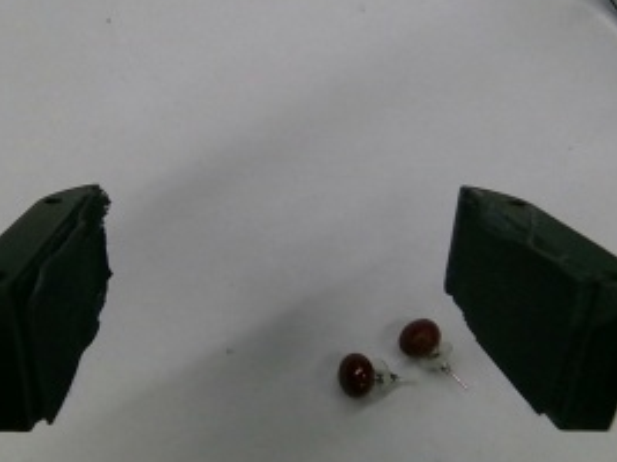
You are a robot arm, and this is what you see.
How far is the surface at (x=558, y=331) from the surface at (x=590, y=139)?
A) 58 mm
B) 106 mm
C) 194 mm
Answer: B) 106 mm
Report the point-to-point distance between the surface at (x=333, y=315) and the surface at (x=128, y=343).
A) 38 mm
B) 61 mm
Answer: B) 61 mm
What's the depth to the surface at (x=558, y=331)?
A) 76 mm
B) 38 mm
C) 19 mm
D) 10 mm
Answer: A) 76 mm
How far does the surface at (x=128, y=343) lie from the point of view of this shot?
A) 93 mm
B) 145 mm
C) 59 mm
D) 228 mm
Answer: B) 145 mm
